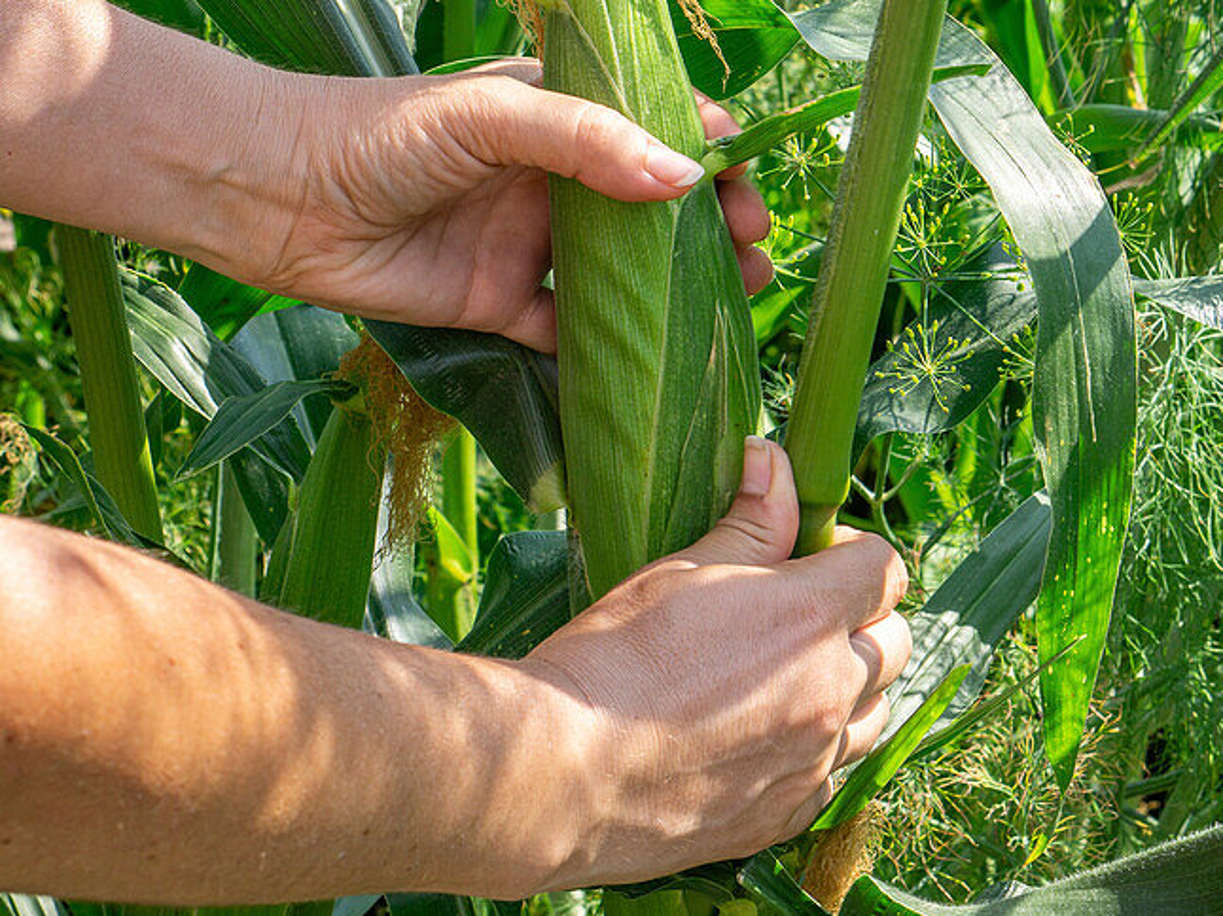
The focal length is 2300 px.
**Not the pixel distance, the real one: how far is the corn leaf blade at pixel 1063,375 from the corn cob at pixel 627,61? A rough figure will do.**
12 cm

